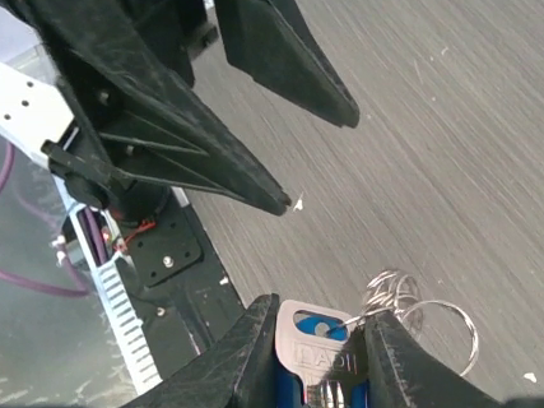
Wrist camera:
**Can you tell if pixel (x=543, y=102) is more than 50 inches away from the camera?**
No

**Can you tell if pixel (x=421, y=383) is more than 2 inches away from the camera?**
Yes

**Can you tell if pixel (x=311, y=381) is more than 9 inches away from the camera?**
No

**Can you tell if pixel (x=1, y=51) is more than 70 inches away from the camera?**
No

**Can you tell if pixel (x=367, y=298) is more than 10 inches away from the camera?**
Yes

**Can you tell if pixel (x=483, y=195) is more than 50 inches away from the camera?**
No

